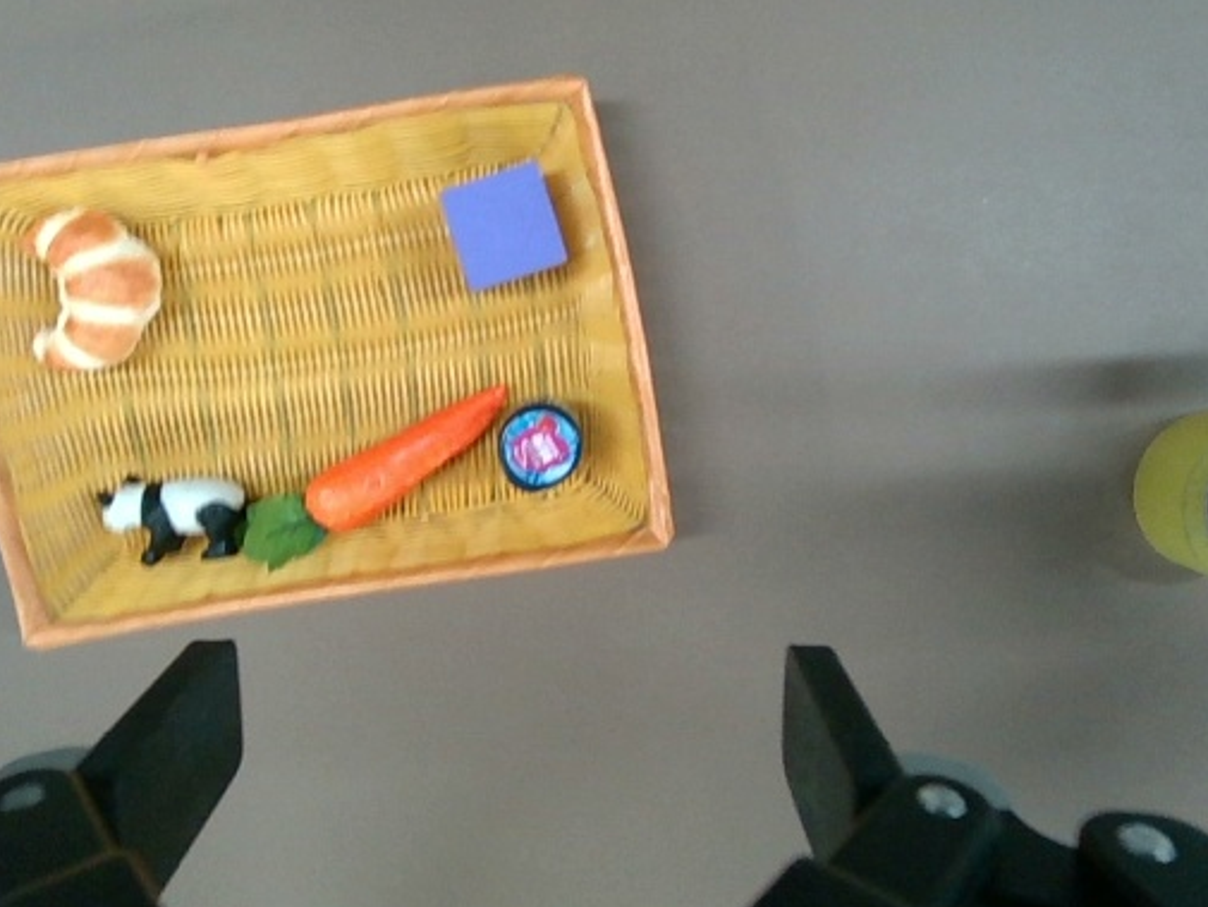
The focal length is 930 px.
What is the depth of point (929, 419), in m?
0.614
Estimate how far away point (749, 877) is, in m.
0.622
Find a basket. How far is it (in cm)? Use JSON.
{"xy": [319, 321], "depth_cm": 59.7}
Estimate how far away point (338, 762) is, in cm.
61.2
